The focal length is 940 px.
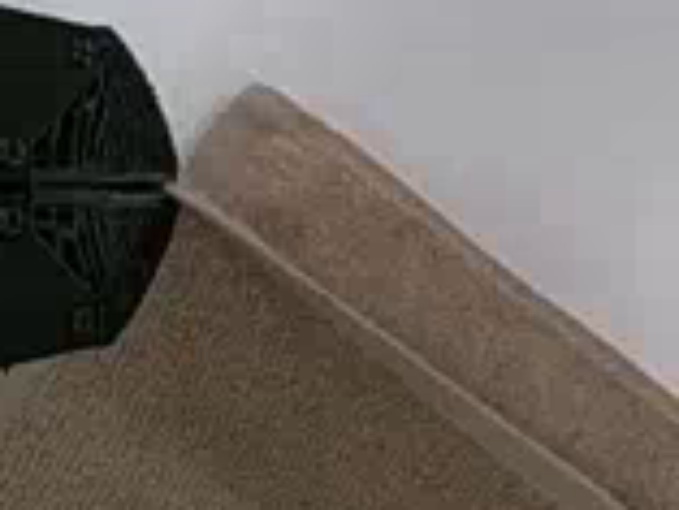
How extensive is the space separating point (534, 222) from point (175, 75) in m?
0.128

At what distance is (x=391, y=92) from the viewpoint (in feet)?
1.053

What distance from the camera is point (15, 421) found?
0.852 feet

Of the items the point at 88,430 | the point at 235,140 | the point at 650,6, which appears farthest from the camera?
the point at 650,6

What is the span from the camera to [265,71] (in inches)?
12.22

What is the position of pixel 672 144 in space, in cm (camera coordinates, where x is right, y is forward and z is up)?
(12.9, 34.8, 4.3)

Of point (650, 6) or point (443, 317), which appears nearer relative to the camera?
point (443, 317)

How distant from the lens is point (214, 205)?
28.7 cm

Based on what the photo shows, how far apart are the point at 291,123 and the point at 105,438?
10.9 cm

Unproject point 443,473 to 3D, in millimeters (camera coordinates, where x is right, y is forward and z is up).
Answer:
(32, 283, -65)

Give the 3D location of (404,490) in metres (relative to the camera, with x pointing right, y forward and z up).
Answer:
(0.020, 0.279, -0.068)

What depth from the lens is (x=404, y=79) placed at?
12.76 inches

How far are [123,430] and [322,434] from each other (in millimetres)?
54

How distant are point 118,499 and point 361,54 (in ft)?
0.524

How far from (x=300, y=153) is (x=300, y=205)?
0.017 meters

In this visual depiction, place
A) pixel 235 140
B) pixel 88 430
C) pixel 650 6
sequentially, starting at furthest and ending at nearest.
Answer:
1. pixel 650 6
2. pixel 235 140
3. pixel 88 430

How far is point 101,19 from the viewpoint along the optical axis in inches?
11.85

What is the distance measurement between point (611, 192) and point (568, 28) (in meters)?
0.069

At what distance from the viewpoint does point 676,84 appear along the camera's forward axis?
358mm

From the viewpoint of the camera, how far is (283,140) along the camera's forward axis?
30.1 centimetres

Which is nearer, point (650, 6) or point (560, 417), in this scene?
point (560, 417)

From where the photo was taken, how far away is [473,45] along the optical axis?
337 millimetres

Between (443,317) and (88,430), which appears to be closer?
(88,430)
